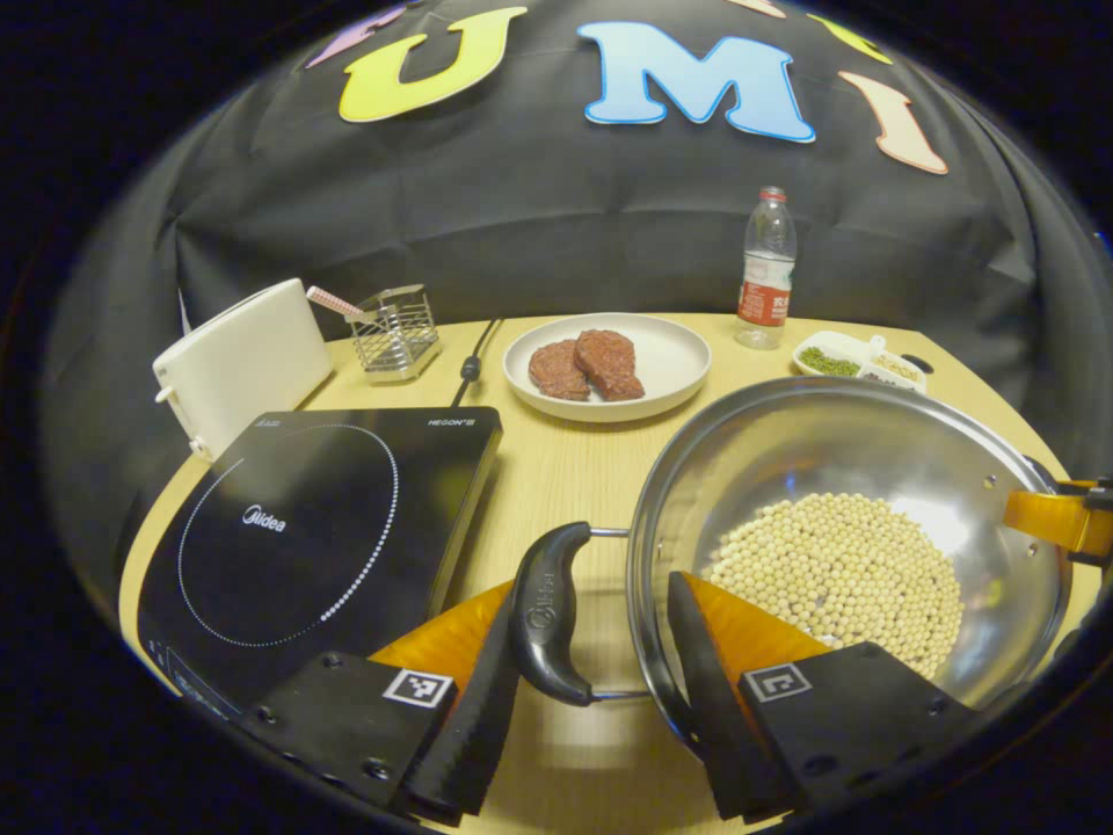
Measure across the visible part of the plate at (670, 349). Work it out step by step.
Physical size ≈ 21.2 cm
Edges: (503, 367), (708, 367)
Size in the image = 708 − 503 = 205 px
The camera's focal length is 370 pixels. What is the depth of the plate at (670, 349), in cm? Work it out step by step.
Depth = focal length × physical size / size in the image = 370 × 21.2 / 205 = 38.3 cm
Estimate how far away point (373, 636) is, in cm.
11.6
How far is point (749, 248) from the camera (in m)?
0.350
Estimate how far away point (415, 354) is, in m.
0.420
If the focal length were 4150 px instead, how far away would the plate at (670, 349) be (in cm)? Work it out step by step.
Depth = focal length × physical size / size in the image = 4150 × 21.2 / 205 = 429.2 cm
